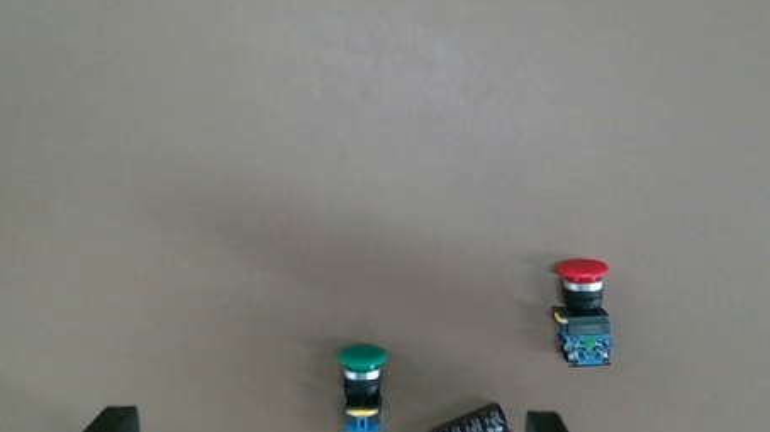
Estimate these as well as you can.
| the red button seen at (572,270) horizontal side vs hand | right |
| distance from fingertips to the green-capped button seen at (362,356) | 35.3 cm |
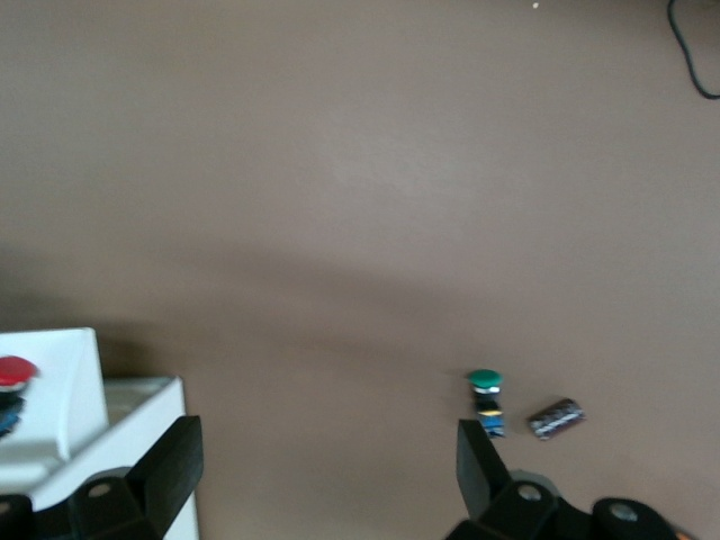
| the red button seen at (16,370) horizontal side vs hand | left |
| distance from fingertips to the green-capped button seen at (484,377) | 41.5 cm |
